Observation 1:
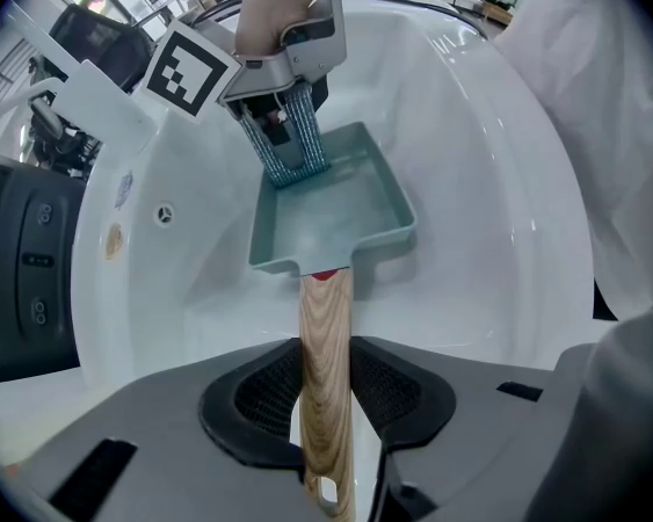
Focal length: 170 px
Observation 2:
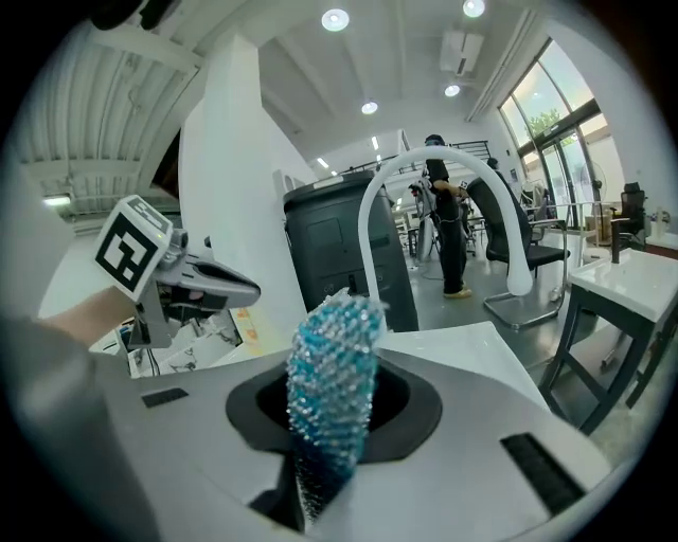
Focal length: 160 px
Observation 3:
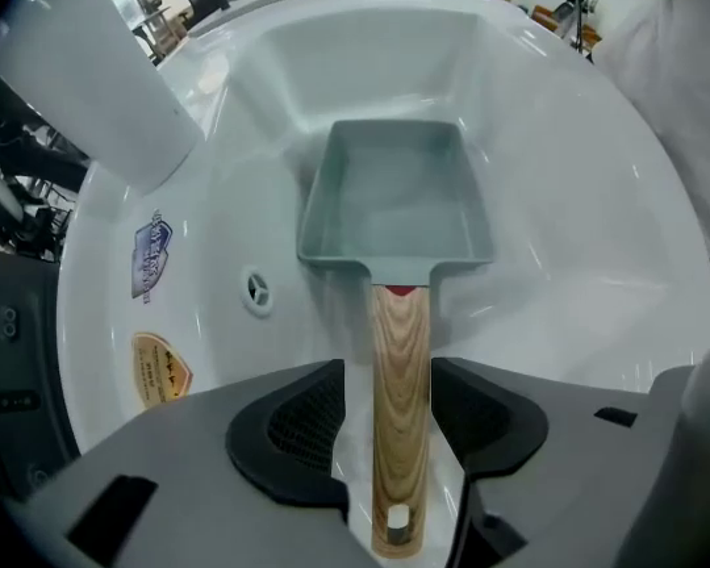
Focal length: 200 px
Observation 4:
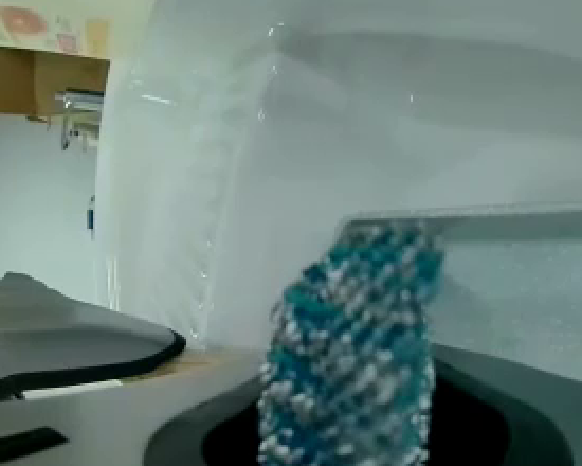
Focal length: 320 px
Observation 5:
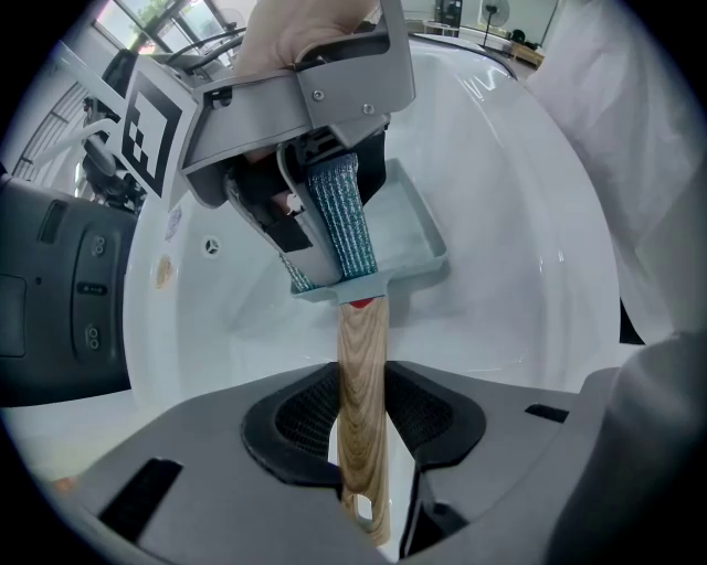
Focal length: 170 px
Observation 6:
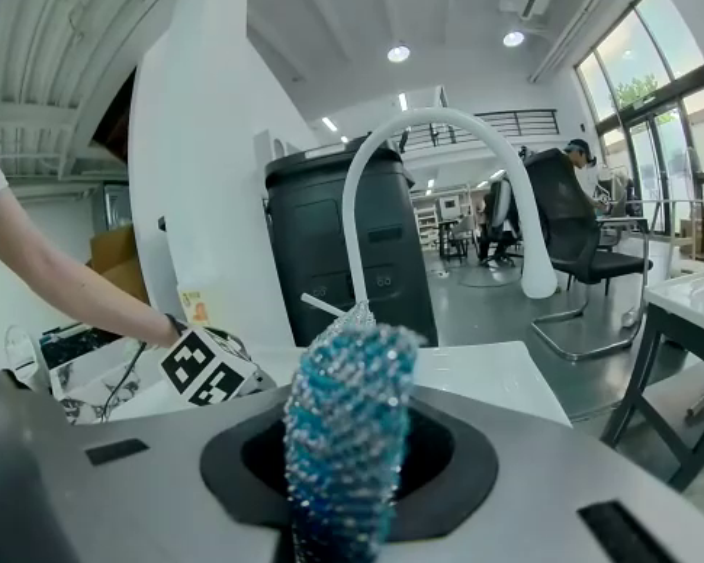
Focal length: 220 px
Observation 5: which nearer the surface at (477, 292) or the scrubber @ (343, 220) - The scrubber @ (343, 220).
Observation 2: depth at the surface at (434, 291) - 164.2 centimetres.
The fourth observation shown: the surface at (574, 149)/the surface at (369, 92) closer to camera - The surface at (574, 149).
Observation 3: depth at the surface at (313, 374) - 8.2 centimetres.
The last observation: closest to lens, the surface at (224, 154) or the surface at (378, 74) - The surface at (224, 154).
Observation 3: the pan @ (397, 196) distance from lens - 15.0 centimetres.
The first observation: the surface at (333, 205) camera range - 20.2 centimetres.
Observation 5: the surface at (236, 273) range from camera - 18.4 centimetres.
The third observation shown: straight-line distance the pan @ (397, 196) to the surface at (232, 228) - 12.1 centimetres.
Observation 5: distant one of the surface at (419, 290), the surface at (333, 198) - The surface at (419, 290).
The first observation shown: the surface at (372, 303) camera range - 15.1 centimetres.
